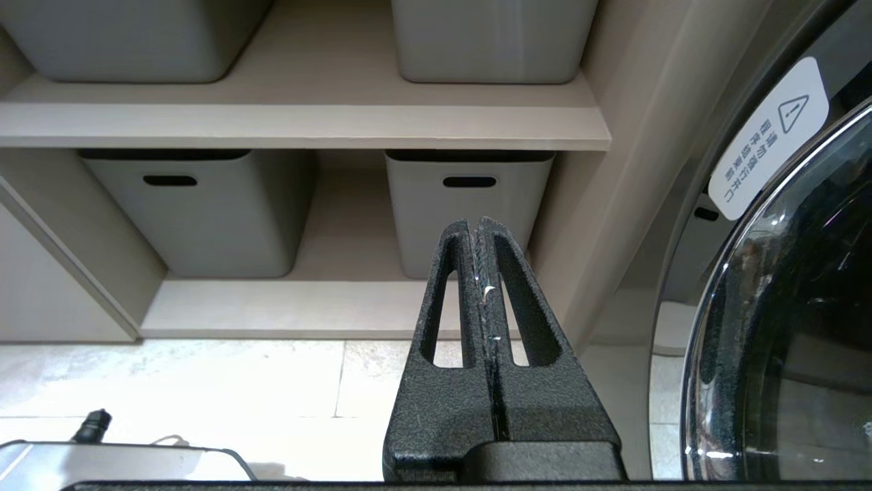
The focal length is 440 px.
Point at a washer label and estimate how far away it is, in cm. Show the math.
Location: (788, 118)
Endpoints: (712, 200), (822, 80)
Span in pixels = √((822 − 712)² + (200 − 80)²) = 163 px
Real span ≈ 9.5 cm
Distance = focal length × real span / span in pixels = 440 × 9.5 / 163 = 25.6 cm
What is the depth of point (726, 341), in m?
0.311
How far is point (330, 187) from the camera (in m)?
1.010
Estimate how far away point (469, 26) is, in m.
0.497
